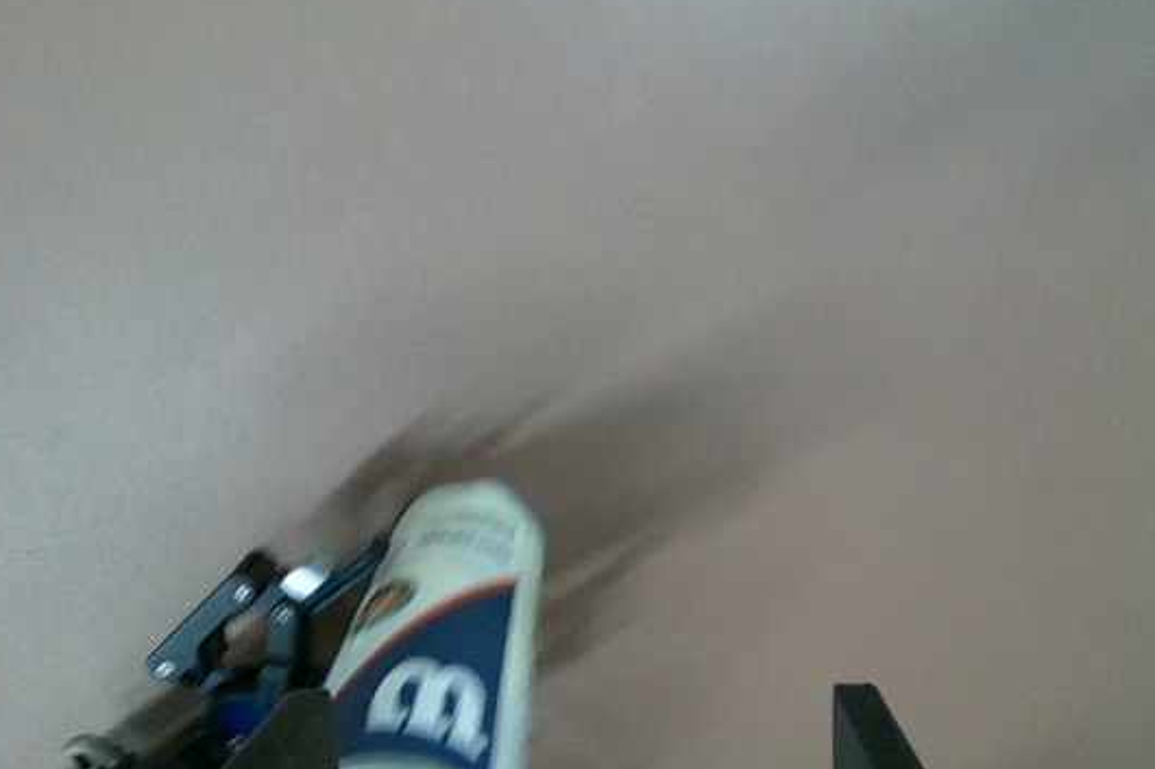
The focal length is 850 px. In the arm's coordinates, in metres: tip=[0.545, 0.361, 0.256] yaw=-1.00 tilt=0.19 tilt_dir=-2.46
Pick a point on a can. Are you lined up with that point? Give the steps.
Can: pixel (436, 715)
Going straight down, the gripper lands at: (601, 357)
Error right in the picture ≈ -0.048 m
Error up in the picture ≈ -0.060 m
Picture right, in the arm's axes = (cos(yaw), sin(yaw)) = (cos(-1.00), sin(-1.00)) = (0.540, -0.841)
Picture up, in the arm's axes = (-sin(yaw), cos(yaw)) = (0.841, 0.540)
Move = error right × picture right + error up × picture up = -0.048 × (0.540, -0.841) + (-0.060) × (0.841, 0.540) = (-0.076, 0.008) m
New position = tip + move = (0.545, 0.361) + (-0.076, 0.008) = (0.469, 0.369) m
Length of the move = √((-0.076)² + 0.008²) = 0.076 m
Lined up (within 0.02 m)? 0.076 ≥ 0.02, so no
